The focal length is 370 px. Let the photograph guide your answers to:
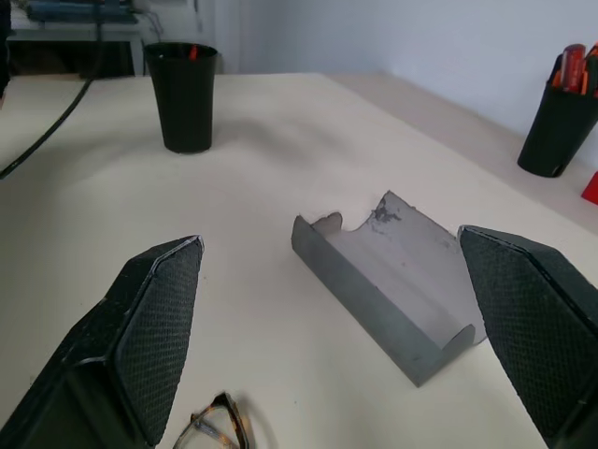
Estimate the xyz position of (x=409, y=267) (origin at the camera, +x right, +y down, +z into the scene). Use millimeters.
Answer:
(99, 38, 323)

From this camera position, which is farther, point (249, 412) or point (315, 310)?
point (315, 310)

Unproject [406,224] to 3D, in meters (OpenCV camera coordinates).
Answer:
(0.100, 0.000, 0.336)

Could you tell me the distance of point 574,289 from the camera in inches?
2.52

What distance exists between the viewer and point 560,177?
0.515 m

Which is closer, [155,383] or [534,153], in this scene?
[155,383]

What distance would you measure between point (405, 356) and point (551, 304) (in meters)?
0.185

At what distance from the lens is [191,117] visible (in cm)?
41.9

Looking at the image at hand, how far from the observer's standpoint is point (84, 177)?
0.382 metres

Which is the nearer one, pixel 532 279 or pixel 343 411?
pixel 532 279

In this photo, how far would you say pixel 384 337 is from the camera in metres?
0.249

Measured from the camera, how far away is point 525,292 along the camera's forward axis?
2.84 inches

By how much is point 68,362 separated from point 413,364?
0.216 m

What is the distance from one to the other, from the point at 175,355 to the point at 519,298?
72mm

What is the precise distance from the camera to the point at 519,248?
0.250 feet

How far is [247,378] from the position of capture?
22.3 cm

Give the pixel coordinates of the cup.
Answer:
(187, 96)

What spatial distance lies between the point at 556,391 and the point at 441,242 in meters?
0.259
